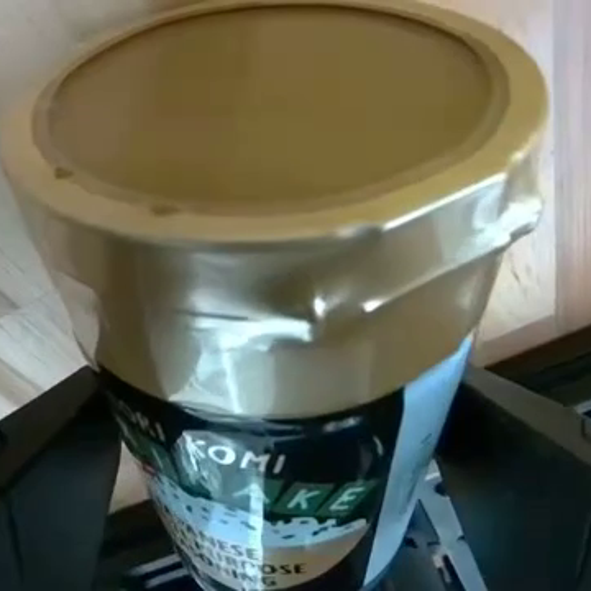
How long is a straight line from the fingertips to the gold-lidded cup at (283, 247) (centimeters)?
6.6cm
